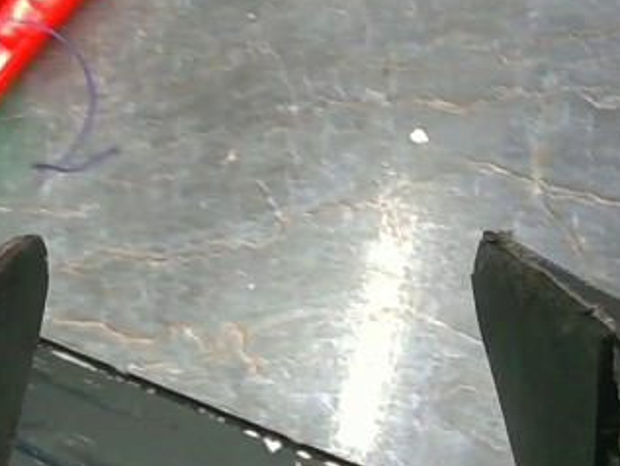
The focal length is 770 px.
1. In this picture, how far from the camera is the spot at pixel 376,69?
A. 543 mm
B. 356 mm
B. 356 mm
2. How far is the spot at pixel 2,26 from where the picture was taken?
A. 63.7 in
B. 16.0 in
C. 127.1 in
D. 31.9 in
B. 16.0 in
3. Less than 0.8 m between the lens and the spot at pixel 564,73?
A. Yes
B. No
A. Yes
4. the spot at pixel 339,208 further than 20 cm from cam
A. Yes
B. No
A. Yes
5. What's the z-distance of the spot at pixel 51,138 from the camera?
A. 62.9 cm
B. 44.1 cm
B. 44.1 cm
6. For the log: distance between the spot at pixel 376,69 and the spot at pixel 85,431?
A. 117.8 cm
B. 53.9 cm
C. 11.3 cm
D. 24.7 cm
D. 24.7 cm
